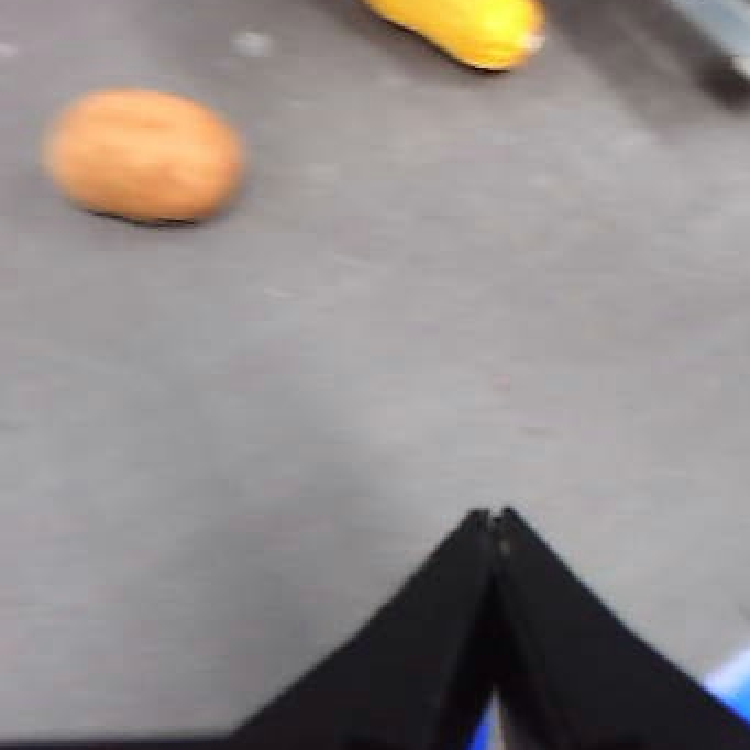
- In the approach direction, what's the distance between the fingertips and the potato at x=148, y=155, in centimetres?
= 35.8
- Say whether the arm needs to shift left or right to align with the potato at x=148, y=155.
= left
